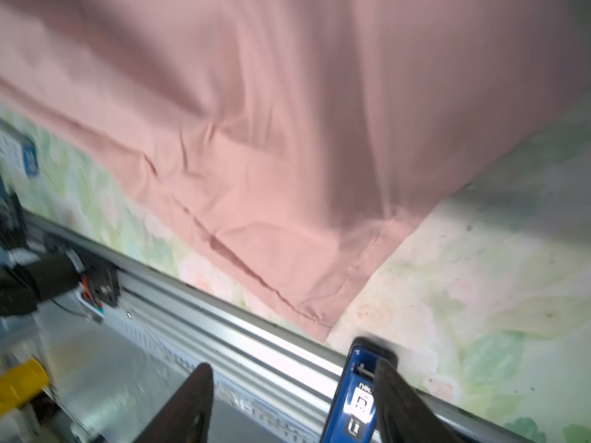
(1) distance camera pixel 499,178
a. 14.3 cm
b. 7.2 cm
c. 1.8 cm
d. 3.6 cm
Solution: a
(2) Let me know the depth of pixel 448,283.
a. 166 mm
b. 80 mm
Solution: a
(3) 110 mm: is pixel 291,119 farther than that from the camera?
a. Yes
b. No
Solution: a
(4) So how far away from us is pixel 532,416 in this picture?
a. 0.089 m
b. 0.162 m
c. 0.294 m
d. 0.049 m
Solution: b
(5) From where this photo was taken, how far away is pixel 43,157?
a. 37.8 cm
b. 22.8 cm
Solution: a
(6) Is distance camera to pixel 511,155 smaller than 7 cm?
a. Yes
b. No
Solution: b
